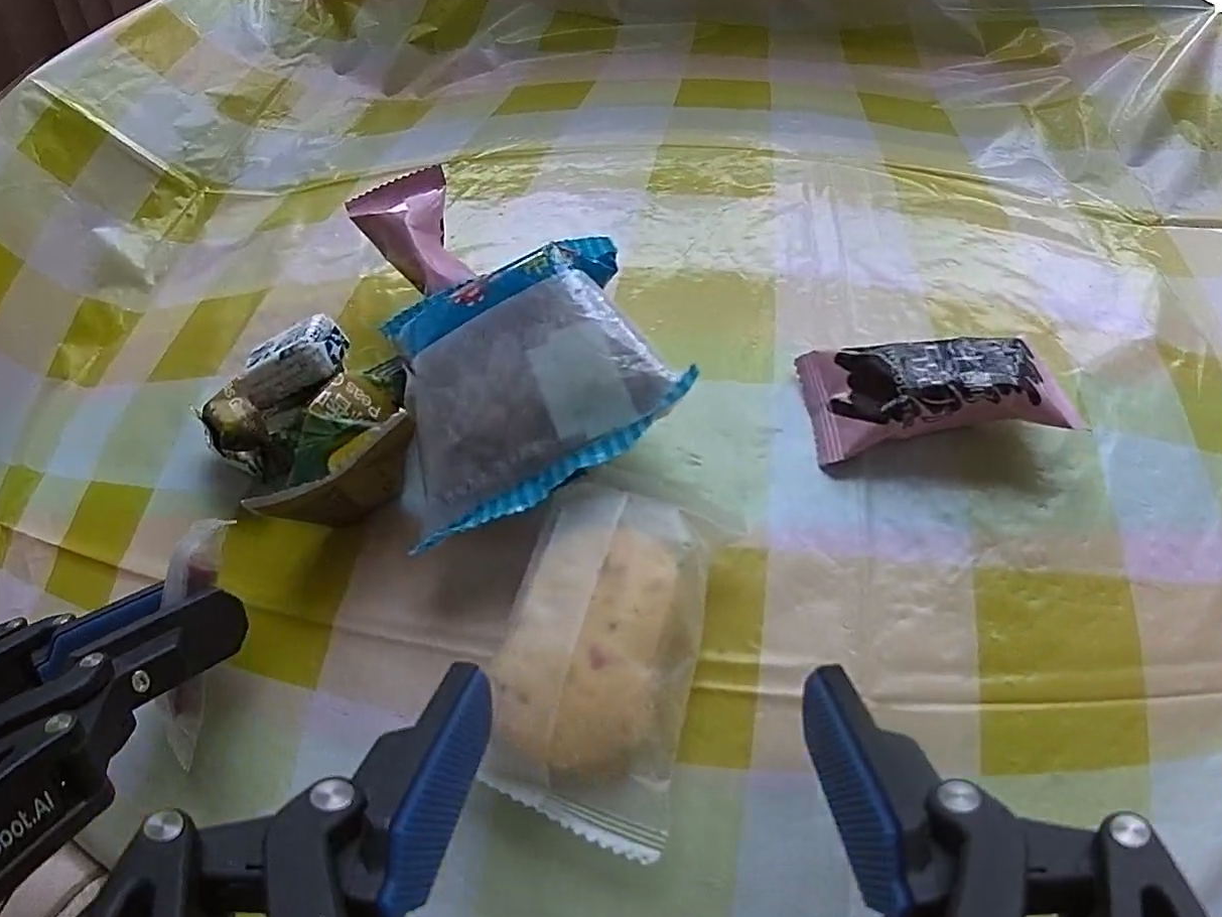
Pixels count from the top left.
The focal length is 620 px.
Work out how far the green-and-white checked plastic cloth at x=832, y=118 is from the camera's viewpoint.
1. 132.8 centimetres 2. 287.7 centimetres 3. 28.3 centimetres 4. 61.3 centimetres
3
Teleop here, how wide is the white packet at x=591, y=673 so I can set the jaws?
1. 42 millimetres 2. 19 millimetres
1
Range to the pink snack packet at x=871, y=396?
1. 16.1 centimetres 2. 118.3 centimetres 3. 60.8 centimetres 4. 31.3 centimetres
1
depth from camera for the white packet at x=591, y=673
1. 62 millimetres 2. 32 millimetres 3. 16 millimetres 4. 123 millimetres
4
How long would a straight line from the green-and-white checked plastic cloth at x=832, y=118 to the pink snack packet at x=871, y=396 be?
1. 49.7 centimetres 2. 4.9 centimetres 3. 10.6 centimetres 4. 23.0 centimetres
4
